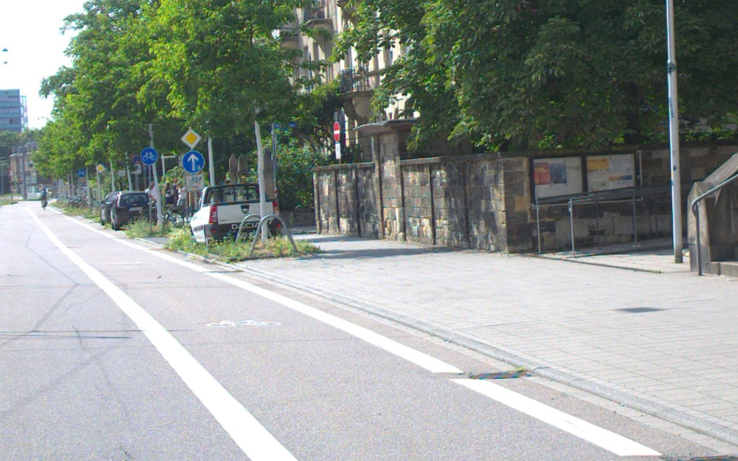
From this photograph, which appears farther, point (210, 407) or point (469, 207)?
point (469, 207)

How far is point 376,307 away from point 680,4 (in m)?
12.2

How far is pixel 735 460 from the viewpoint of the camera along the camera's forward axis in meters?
11.1

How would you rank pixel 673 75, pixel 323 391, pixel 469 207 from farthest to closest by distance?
pixel 469 207
pixel 673 75
pixel 323 391

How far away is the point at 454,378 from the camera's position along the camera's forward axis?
1576 centimetres

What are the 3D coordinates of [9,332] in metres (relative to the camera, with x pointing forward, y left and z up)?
(20.53, 3.69, -1.05)

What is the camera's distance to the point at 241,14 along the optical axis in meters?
39.8

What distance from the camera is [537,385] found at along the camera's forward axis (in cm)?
1512

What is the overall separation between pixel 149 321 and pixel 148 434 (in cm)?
962

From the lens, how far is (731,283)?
2368 centimetres

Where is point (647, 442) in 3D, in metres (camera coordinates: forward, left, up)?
(11.92, -1.65, -1.25)

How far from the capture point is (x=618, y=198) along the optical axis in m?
31.4

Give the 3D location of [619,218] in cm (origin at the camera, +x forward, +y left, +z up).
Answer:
(3426, -428, 21)

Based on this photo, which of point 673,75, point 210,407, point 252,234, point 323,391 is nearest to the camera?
point 210,407

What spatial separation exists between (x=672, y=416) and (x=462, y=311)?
9.40 meters

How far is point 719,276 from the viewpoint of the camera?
25102mm

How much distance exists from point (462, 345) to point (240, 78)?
21809 mm

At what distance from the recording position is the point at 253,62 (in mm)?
40552

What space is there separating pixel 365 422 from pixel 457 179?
87.9 ft

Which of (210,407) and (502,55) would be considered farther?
(502,55)

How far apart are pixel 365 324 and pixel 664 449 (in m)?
9.72

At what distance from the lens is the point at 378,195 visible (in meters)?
48.6

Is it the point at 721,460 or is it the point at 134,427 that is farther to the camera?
the point at 134,427
